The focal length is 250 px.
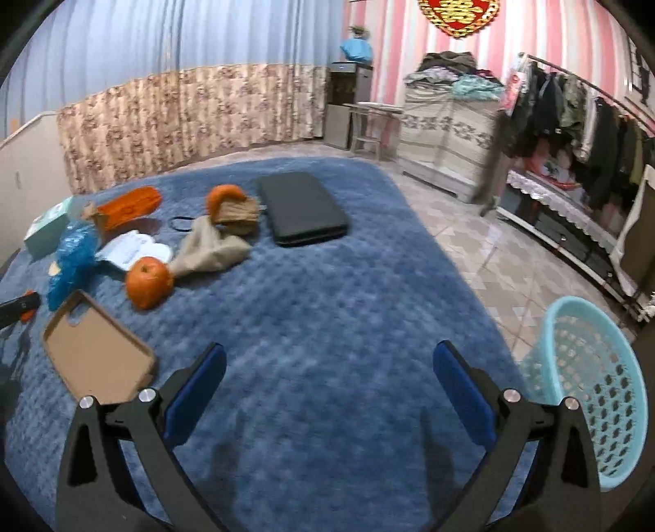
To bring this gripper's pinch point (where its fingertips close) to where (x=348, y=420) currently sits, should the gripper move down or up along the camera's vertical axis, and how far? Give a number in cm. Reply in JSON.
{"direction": "down", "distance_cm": 5.0}

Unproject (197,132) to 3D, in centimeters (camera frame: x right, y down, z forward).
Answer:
(-125.2, -129.2, 190.6)

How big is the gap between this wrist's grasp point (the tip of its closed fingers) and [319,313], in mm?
56

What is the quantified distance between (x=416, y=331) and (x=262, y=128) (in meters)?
2.778

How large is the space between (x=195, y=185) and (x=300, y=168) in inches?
6.62

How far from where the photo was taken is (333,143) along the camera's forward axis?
265.9 centimetres

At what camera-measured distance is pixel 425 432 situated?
0.383ft

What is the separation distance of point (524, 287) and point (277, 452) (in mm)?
1359

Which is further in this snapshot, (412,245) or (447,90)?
(447,90)

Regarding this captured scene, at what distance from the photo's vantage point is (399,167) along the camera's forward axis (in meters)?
2.039

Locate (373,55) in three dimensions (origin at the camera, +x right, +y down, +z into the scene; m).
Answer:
(0.488, -2.355, 2.002)

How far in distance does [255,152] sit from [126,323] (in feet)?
8.356

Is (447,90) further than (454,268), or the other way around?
(447,90)

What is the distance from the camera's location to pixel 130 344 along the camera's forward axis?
5.45 inches

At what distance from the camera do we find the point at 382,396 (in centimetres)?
13.6

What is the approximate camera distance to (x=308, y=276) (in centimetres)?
21.1

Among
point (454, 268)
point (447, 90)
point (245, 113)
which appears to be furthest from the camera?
point (245, 113)

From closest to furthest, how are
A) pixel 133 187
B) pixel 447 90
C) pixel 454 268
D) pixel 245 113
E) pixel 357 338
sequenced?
pixel 357 338
pixel 454 268
pixel 133 187
pixel 447 90
pixel 245 113

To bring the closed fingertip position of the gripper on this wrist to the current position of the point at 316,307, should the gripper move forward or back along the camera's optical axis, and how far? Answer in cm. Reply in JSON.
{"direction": "forward", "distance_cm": 5.8}

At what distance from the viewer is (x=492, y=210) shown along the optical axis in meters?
1.704

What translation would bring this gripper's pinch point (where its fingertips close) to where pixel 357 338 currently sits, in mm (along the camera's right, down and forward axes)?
(18, 12, 39)

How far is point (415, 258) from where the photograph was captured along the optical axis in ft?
0.779

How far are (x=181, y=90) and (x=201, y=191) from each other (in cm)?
221.1

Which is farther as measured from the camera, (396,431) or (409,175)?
(409,175)

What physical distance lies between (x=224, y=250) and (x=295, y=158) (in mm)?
273

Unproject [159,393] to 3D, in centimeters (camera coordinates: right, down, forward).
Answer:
(-5.6, 4.1, 6.2)

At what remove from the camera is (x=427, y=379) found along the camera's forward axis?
0.143m
